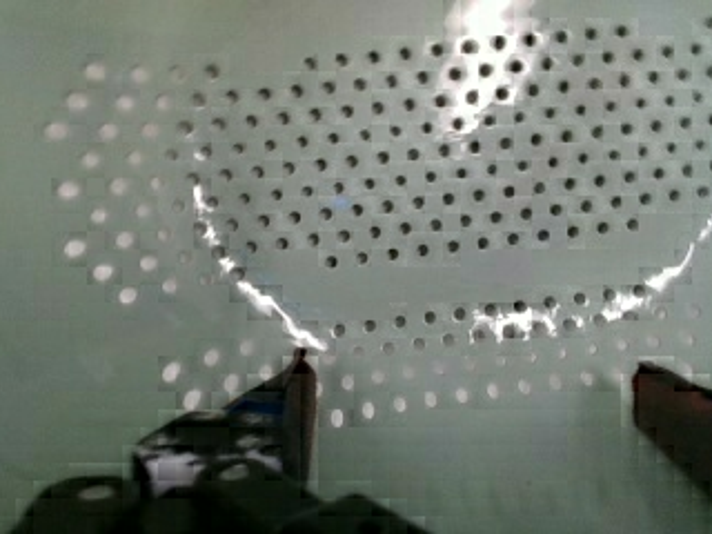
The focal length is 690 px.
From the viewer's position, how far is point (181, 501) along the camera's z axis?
103 mm

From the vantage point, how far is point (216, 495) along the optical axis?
0.323ft

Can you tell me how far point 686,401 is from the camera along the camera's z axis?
15.0 cm

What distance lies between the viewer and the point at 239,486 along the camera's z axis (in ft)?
0.325

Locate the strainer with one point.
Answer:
(412, 201)
